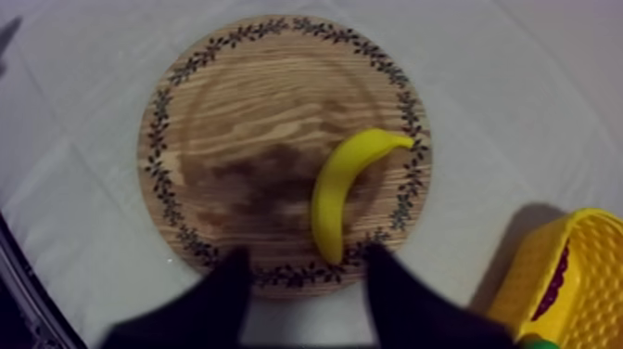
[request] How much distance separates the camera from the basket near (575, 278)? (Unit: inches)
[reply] 14.3
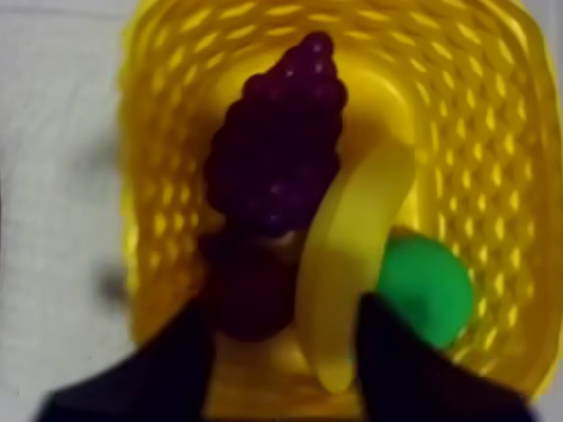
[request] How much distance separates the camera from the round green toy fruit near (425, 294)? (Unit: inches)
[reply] 7.8
